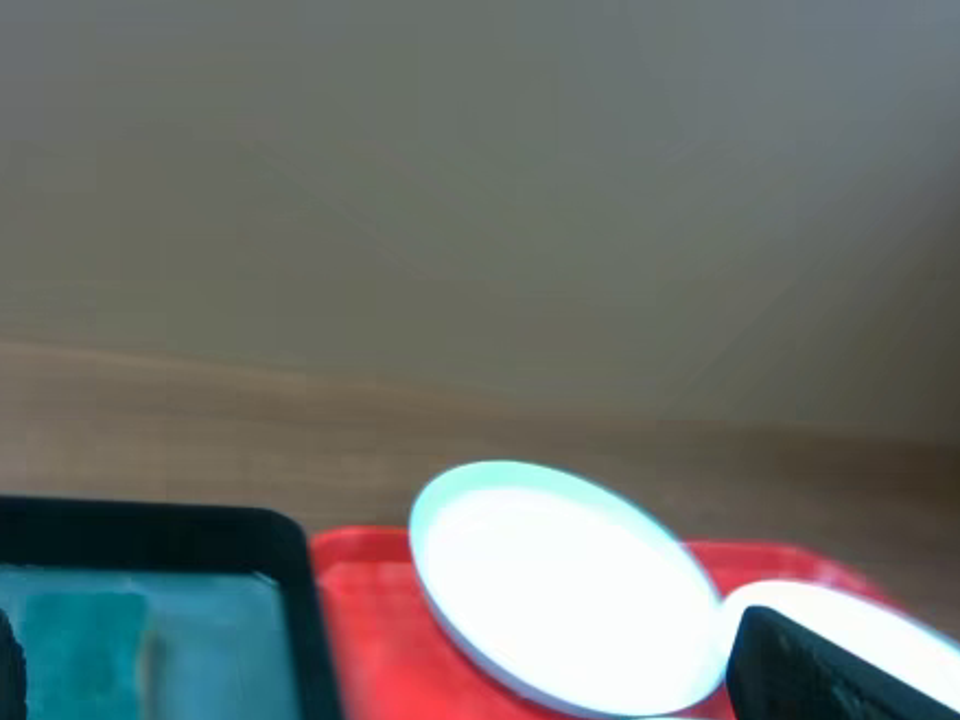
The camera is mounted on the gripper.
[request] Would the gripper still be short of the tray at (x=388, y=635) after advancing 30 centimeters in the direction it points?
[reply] No
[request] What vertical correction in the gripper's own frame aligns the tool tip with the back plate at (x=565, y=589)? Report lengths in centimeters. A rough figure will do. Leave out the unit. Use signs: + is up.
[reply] -22
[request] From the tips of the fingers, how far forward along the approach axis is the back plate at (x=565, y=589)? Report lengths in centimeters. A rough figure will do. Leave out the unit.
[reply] 26
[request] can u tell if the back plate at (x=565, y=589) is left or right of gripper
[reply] right
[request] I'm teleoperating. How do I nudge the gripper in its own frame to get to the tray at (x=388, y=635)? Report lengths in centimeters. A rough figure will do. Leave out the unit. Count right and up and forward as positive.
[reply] 1, -20, 20
